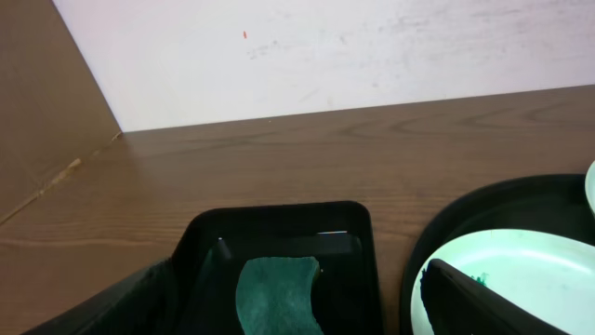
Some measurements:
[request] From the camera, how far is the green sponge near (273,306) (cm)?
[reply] Maybe 23.6 cm.
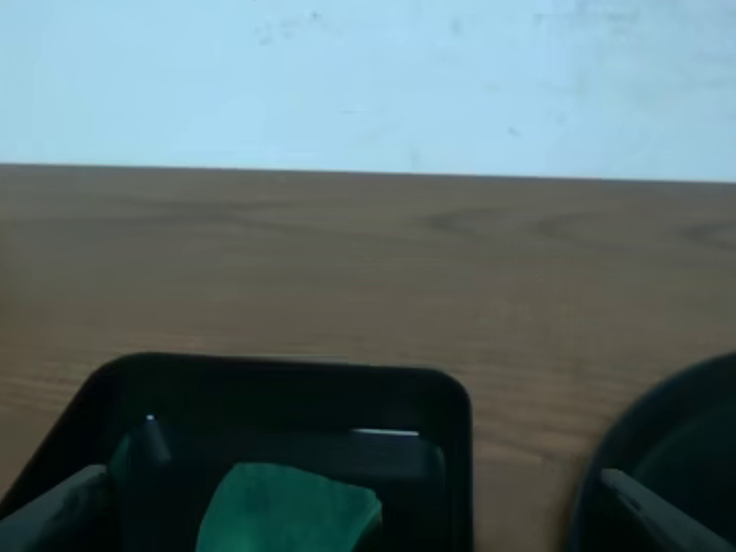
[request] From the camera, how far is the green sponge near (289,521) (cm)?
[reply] Maybe 25.3 cm.
